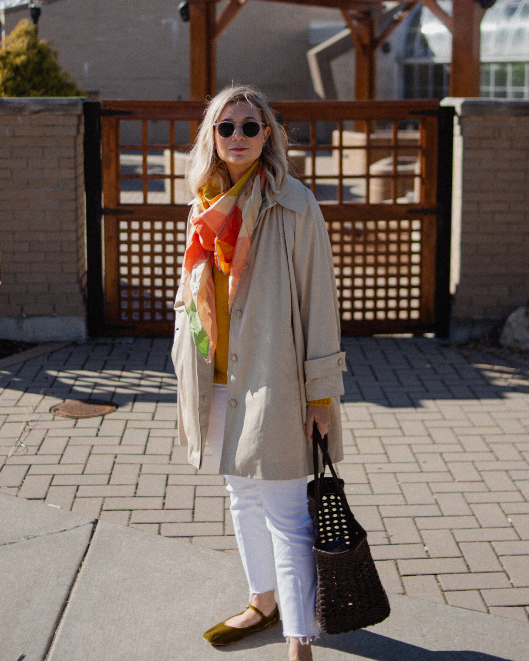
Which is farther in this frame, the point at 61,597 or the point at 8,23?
the point at 8,23

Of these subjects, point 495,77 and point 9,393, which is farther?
point 495,77

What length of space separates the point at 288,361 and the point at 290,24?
28857mm

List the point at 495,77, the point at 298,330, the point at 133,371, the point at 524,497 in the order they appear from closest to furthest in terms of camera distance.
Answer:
the point at 298,330 → the point at 524,497 → the point at 133,371 → the point at 495,77

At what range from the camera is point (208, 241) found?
2.98m

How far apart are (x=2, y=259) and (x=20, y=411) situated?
1.94m

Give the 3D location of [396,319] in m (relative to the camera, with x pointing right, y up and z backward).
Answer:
(1.07, 0.09, -7.48)

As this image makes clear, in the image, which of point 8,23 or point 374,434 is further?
point 8,23

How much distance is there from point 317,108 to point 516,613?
15.1 ft

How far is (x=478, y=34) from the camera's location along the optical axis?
11.8 metres

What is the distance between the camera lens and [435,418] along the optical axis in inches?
220

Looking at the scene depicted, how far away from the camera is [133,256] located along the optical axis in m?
8.07

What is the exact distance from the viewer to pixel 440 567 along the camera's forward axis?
3.76 meters

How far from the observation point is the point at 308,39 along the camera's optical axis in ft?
98.8

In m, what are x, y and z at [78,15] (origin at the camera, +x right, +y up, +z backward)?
(-5.65, 9.58, -28.00)

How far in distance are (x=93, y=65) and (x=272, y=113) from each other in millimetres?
26673

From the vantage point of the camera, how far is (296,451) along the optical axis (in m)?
2.90

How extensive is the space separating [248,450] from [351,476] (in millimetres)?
1934

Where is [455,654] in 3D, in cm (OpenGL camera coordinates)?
(65, -110, -313)

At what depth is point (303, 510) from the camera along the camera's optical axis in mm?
2963

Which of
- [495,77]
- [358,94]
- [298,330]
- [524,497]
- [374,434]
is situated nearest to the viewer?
[298,330]

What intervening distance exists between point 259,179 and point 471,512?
83.0 inches

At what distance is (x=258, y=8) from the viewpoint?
96.1ft
